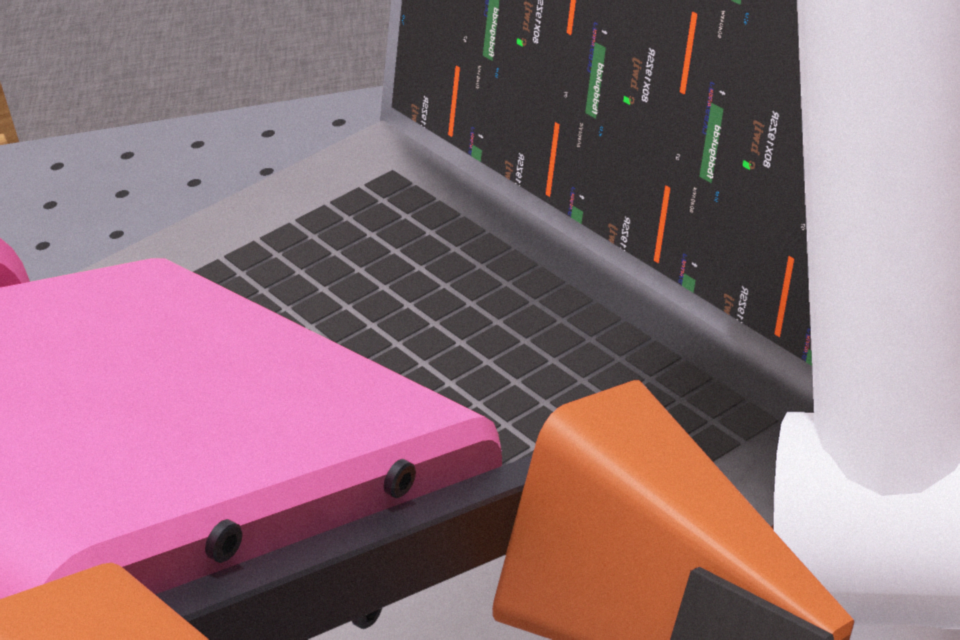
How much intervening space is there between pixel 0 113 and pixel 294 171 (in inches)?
32.09

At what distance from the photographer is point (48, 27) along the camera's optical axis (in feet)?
8.713

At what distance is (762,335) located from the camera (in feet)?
2.961

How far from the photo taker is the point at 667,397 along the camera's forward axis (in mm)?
893

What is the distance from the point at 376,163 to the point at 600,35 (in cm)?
15.7

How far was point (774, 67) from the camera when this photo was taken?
34.26 inches

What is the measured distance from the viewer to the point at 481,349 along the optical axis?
0.935m

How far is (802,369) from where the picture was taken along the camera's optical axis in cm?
88.8

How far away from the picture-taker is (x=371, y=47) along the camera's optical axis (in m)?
2.504

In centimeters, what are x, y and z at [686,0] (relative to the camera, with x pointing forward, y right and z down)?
(90.4, 8.1, -12.6)

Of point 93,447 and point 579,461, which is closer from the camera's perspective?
point 93,447

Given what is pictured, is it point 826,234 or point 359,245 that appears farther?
point 359,245

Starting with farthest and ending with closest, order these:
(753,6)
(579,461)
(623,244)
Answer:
(623,244) → (753,6) → (579,461)

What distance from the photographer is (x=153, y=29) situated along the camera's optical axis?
2.613 meters

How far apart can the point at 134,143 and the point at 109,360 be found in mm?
857

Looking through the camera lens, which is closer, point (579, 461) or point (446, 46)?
point (579, 461)

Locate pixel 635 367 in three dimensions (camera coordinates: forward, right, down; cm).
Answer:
(91.2, 6.2, 1.9)

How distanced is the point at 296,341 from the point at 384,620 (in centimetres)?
51.1

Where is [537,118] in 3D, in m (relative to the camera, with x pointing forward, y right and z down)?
(0.996, 0.025, -0.087)

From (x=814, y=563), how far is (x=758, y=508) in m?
0.228

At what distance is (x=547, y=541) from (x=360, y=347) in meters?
0.647

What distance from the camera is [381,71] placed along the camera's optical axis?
8.066 feet

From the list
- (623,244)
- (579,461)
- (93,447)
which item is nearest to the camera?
(93,447)
